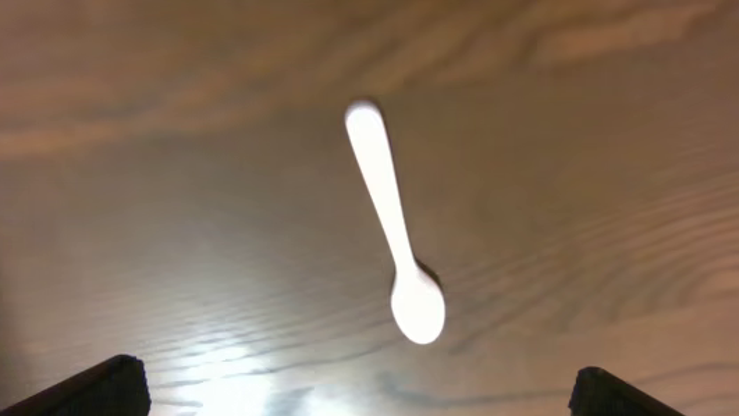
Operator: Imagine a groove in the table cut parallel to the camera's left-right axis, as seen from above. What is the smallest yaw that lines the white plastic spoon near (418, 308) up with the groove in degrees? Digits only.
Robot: 70
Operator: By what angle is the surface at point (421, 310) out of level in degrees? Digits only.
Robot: 0
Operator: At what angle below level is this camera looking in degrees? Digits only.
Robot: 80
